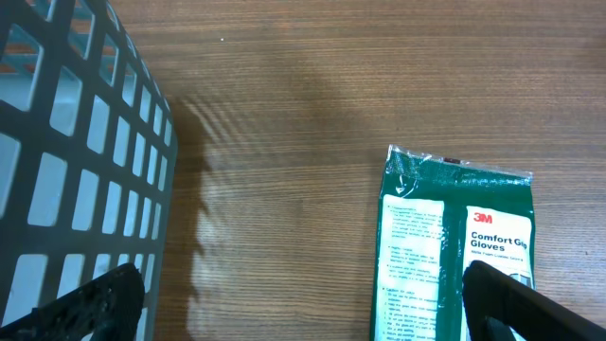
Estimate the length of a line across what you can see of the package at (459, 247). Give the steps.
Physical size ≈ 13.0 cm
Edge pixels: (377, 242), (533, 252)
Size in pixels = √((533 - 377)² + (252 - 242)²) = 156 px
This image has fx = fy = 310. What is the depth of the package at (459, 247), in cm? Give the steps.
Depth = focal length · physical size / size in pixels = 310 · 13.0 / 156 = 25.8 cm
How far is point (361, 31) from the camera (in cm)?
32.9
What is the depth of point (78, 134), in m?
0.14
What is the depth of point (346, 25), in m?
0.33
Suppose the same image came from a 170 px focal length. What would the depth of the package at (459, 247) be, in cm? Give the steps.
Depth = focal length · physical size / size in pixels = 170 · 13.0 / 156 = 14.2 cm
